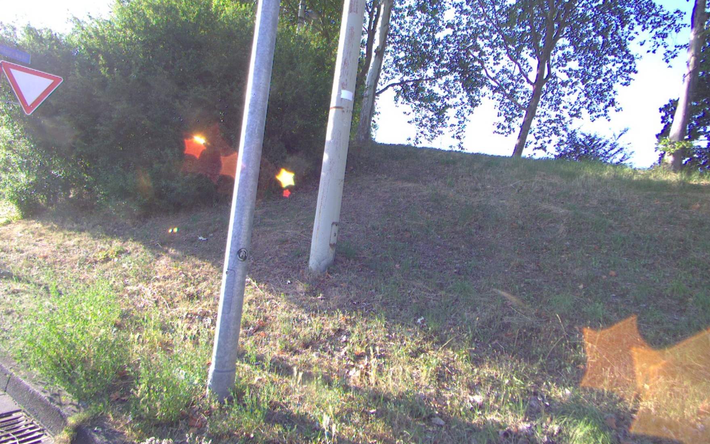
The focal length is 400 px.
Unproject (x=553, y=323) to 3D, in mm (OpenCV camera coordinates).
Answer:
(2130, 1055, 4335)

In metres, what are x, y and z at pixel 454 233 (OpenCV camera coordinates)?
(1.77, 0.21, 7.21)

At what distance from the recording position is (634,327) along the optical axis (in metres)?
4.20

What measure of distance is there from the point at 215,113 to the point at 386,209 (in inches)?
169

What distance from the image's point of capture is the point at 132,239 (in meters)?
7.46

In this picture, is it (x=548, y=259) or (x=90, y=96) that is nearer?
(x=548, y=259)

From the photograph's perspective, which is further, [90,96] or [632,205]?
[90,96]

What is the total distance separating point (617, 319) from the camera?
14.5ft

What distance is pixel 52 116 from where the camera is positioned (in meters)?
8.78

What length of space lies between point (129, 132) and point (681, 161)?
43.3 ft

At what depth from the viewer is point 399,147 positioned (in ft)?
44.7

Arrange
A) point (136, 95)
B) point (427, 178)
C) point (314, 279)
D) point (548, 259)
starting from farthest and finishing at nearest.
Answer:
point (427, 178) → point (136, 95) → point (548, 259) → point (314, 279)

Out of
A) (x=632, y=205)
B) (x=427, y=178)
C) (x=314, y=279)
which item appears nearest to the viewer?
(x=314, y=279)

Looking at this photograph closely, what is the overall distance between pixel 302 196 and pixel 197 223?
104 inches

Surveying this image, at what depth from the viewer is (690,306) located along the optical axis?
15.3 feet

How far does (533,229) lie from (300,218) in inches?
172

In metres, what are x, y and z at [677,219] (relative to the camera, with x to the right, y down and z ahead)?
(6.00, -0.04, 7.58)

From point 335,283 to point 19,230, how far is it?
7865 millimetres

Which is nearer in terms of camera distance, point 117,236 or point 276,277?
point 276,277

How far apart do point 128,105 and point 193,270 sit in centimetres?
442

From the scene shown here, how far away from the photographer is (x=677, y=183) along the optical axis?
29.7 ft

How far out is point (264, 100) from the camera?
9.19ft

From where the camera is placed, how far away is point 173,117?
9.05 metres
